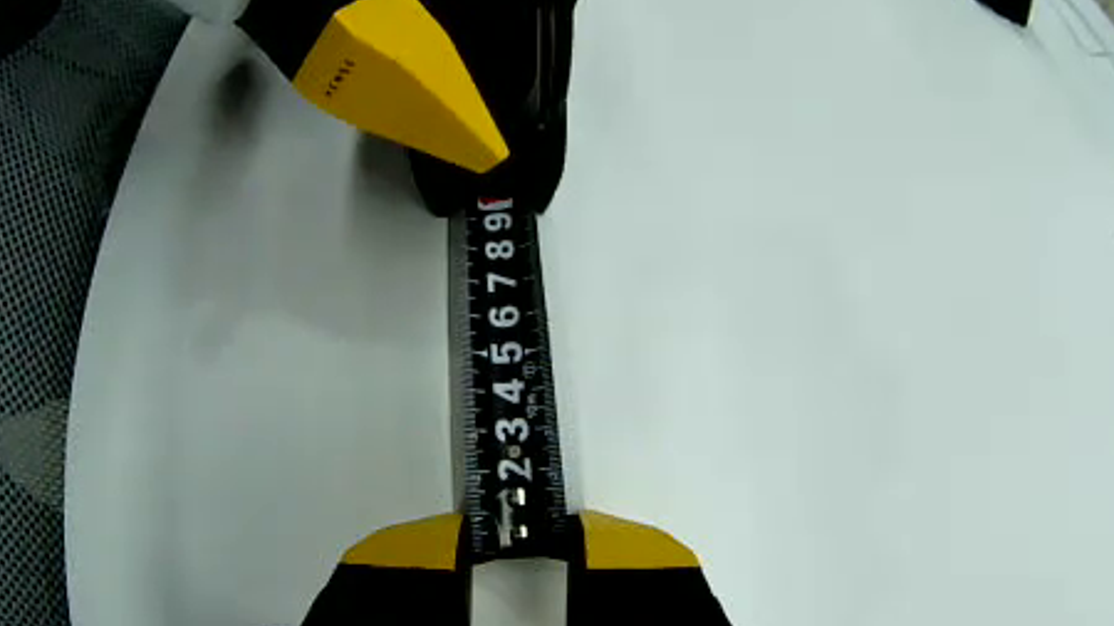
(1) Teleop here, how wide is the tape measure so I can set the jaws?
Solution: 2.2 centimetres.
